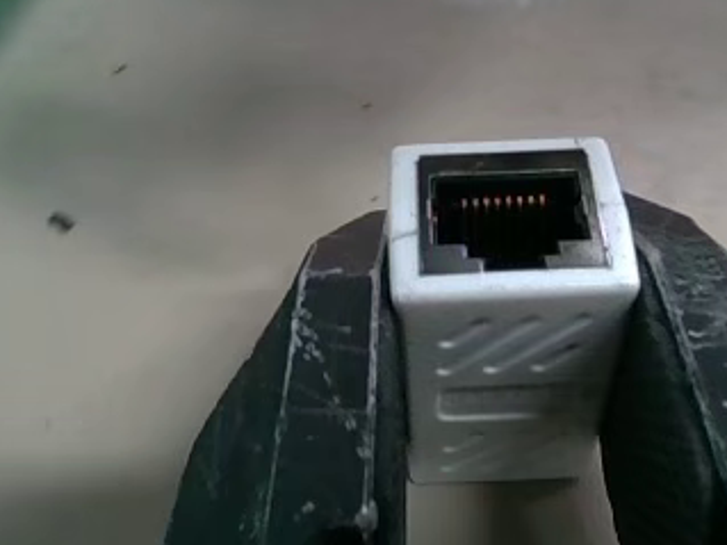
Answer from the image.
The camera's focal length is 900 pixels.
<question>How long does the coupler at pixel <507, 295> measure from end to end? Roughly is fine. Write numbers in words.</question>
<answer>thirty-four millimetres</answer>
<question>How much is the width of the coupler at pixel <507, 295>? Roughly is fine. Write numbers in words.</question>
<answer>twenty millimetres</answer>
